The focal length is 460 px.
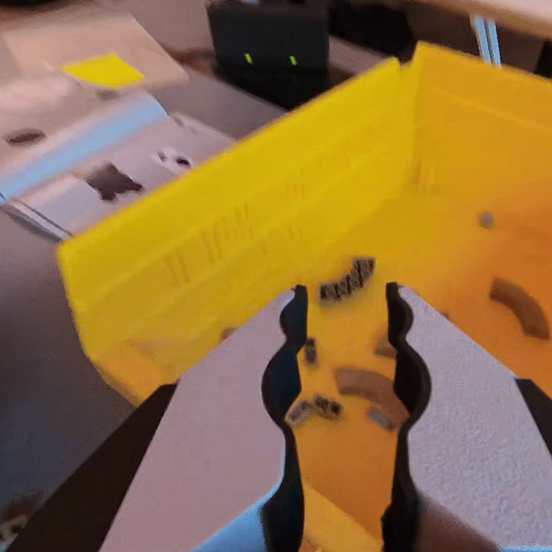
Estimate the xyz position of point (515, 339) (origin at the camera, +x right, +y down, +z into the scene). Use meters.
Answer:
(0.151, 0.040, 0.262)

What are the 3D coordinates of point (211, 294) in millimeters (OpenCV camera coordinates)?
(-32, 13, 265)

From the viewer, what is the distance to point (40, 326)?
12.24 inches

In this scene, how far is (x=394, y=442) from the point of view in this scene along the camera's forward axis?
8.84 inches

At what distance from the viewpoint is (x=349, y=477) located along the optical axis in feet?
0.704

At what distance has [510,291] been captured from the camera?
278 mm

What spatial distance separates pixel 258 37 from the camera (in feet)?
1.786

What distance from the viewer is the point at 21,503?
0.755ft

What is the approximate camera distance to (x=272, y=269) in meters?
0.298

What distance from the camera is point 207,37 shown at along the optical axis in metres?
0.643

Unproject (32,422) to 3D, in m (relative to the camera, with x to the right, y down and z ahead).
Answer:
(-0.125, 0.081, 0.262)

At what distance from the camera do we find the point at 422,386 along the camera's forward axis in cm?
8.9
